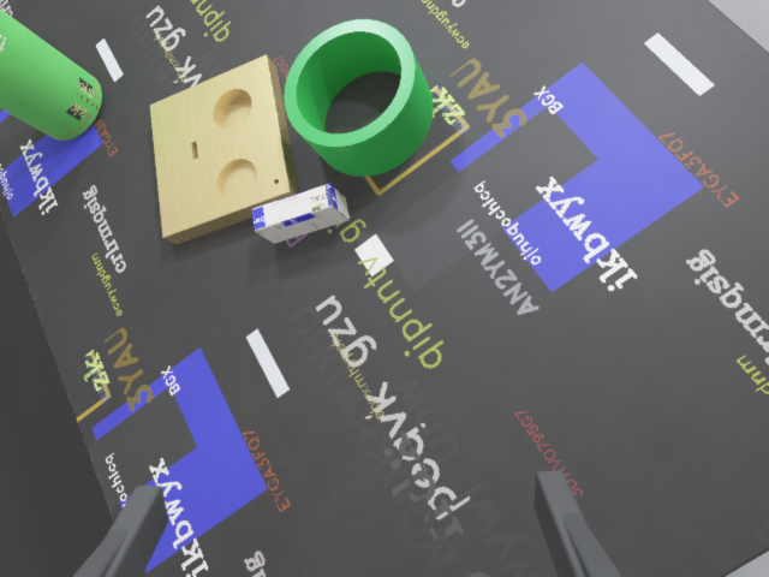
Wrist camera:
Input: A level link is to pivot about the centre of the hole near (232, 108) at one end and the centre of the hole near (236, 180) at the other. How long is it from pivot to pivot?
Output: 6.2 cm.
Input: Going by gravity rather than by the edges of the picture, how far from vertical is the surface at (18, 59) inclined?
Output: 0 degrees.
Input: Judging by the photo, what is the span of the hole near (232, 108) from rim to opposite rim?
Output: 3.5 cm.
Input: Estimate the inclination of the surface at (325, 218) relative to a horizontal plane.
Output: 90 degrees.
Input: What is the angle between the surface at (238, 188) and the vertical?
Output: 90 degrees.
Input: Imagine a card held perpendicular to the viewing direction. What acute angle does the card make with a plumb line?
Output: 67 degrees.
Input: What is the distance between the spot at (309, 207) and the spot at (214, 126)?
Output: 12.4 cm.
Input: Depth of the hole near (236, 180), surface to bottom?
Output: 0.6 cm.
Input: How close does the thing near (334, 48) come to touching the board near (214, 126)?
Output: 2.0 cm.
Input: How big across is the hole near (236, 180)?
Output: 3.5 cm.
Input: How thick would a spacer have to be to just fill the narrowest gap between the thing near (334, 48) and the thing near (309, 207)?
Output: 1.8 cm.
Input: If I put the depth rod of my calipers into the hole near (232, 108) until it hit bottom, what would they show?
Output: 1.3 cm.
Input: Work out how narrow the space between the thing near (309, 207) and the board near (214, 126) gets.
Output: 1.0 cm.
